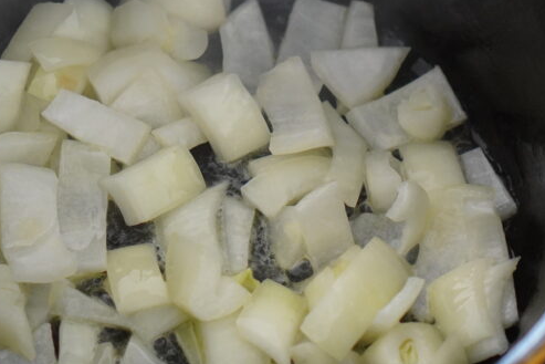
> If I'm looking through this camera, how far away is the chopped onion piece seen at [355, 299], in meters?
I'd say 0.484 meters.
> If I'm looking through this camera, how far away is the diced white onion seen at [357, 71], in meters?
I'd say 0.558 meters.
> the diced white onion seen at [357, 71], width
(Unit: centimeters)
About 2.2 centimeters.
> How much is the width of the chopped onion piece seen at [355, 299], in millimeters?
18 millimeters
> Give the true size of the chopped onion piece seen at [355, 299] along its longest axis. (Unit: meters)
Around 0.041 meters, longest side.
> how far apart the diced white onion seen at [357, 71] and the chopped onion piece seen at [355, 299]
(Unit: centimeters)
Around 10.8 centimeters, point to point.
